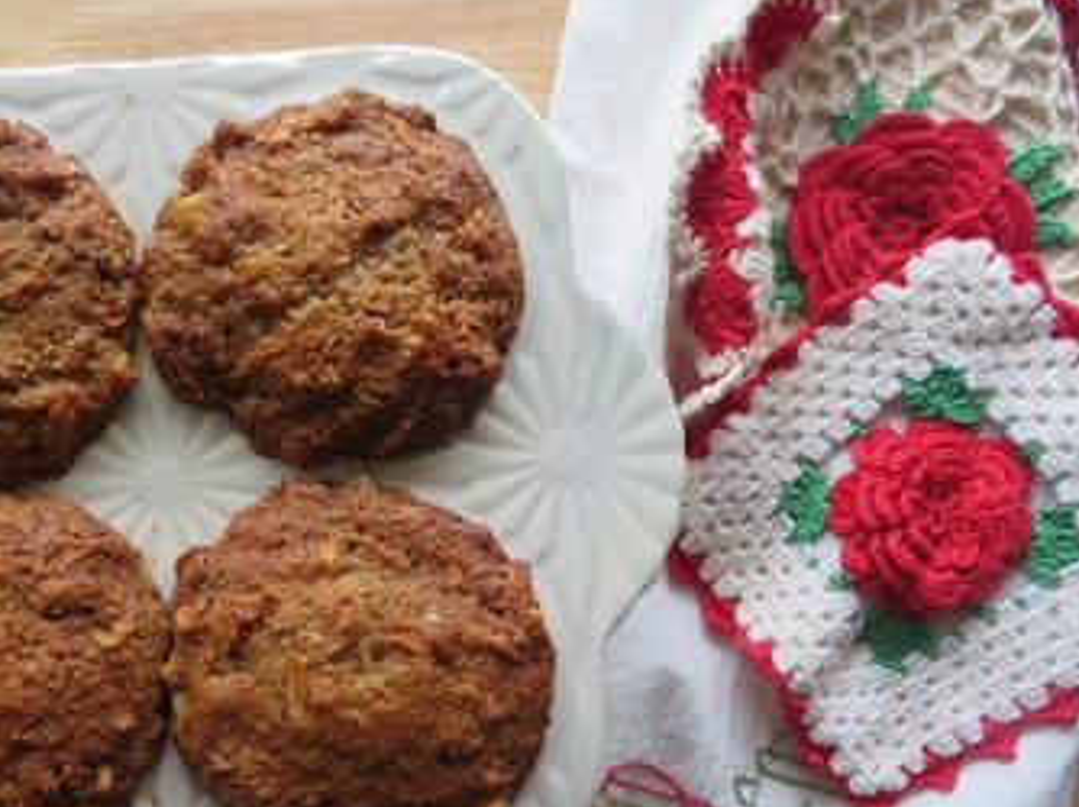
Q: How far does the camera sit from the red crochet rose near column 902, row 201?
A: 51.5 cm
Q: If you stretched a string from the spot at pixel column 712, row 750 straight to the red crochet rose near column 902, row 201, how long would it be?
A: 12.7 cm
Q: How far from the camera would you say the spot at pixel column 350, row 17 is?
A: 53.4 cm
Q: what depth is the spot at pixel column 712, row 750 at
A: 51.0 cm
Q: How far off is the spot at pixel column 405, row 443 from the spot at pixel column 350, row 17?
A: 12.6 cm
